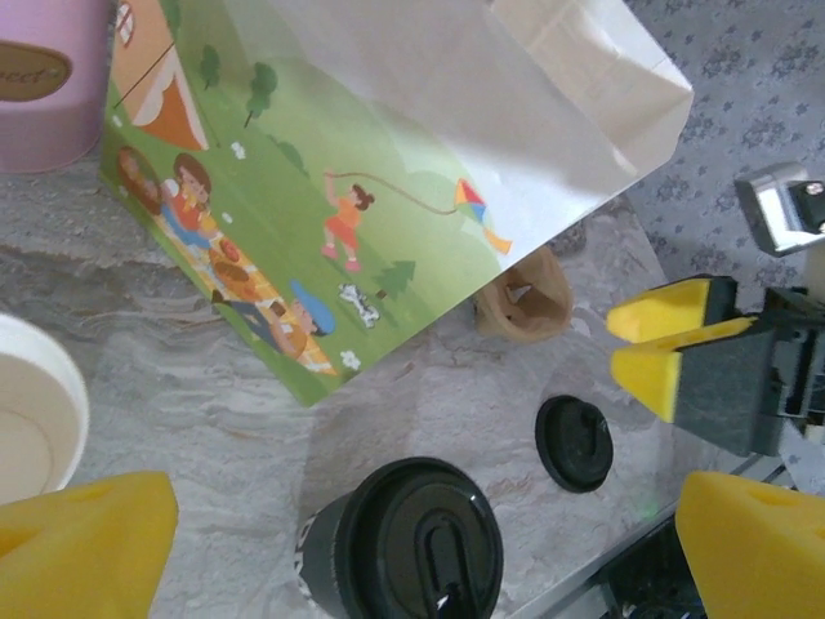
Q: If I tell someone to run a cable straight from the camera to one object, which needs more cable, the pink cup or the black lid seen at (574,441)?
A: The black lid
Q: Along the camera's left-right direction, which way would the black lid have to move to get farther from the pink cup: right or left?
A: Right
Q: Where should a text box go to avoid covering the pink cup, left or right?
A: Right
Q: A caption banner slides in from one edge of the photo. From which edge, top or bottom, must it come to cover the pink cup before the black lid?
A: Top
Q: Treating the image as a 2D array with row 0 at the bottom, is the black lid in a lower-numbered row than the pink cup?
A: Yes
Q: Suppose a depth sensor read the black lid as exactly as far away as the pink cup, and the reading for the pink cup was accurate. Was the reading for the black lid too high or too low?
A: Too low
